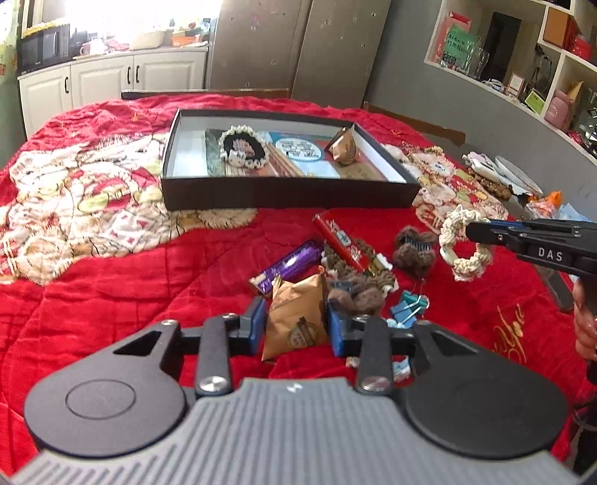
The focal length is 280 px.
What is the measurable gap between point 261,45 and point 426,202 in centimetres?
121.9

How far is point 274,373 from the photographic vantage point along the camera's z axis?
6.57 inches

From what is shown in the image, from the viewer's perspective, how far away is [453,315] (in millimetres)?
233

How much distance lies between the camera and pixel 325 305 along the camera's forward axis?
0.428 feet

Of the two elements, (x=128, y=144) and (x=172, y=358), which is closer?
(x=172, y=358)

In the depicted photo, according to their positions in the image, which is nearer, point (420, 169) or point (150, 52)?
point (420, 169)

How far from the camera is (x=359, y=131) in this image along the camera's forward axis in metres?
0.47

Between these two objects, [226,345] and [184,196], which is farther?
[184,196]

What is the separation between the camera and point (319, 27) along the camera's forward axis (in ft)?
3.71

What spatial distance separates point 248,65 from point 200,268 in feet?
4.35

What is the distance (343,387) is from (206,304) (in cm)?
15.9

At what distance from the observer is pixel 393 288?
0.753 feet

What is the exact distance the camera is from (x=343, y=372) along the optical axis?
0.551 ft

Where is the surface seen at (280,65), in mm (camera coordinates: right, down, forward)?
(-80, -887, 1233)

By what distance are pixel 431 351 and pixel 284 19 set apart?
58.58 inches

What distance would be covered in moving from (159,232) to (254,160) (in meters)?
0.16

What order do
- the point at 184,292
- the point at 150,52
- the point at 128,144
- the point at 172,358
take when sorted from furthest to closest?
the point at 150,52, the point at 128,144, the point at 184,292, the point at 172,358

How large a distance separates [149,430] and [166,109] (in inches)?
22.22

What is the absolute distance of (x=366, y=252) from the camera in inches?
10.33

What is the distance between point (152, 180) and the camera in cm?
29.5

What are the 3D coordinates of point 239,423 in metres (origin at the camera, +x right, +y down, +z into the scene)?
(-0.012, 0.039, 0.048)

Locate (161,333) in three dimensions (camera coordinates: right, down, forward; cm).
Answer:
(-4.6, 3.3, 8.4)

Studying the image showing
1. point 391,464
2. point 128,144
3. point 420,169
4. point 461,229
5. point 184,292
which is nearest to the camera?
point 391,464
